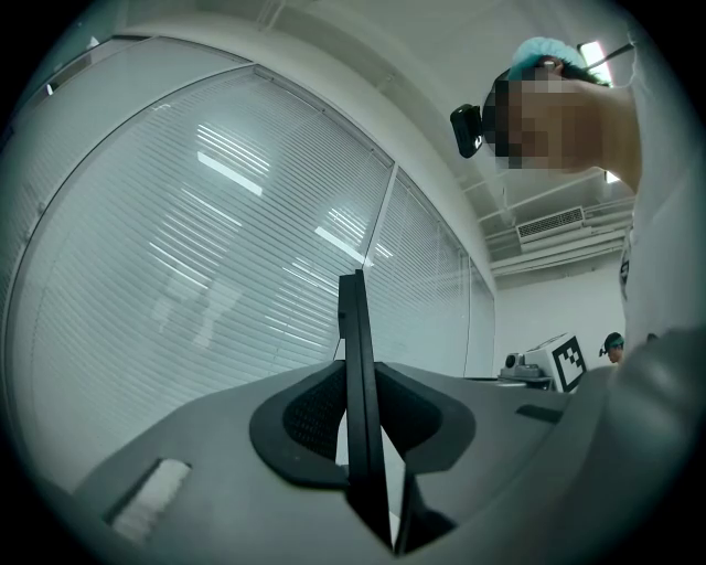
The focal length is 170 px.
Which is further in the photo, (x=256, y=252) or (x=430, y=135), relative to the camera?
(x=430, y=135)

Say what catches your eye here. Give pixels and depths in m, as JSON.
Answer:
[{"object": "telephone handset", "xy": [355, 365], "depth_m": 0.095}]

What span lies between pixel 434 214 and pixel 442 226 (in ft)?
0.439

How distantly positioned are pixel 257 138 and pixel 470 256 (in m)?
1.773

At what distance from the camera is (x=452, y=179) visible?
1625mm

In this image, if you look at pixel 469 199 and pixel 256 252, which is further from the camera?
pixel 469 199

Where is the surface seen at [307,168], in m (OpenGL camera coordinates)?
(-0.179, 0.441, -0.556)

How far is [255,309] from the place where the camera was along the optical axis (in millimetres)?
395

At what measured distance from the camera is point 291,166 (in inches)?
20.33

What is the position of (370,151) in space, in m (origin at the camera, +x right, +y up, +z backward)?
(0.096, 0.767, -0.826)

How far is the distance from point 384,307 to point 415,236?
0.482 m

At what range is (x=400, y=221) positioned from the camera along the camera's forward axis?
0.834 metres

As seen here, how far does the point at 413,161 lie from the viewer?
1067 mm

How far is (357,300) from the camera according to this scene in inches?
4.85

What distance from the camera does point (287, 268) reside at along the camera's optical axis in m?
0.465

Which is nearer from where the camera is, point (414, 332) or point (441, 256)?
point (414, 332)

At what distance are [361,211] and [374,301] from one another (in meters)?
0.388

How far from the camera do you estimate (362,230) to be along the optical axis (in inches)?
26.15
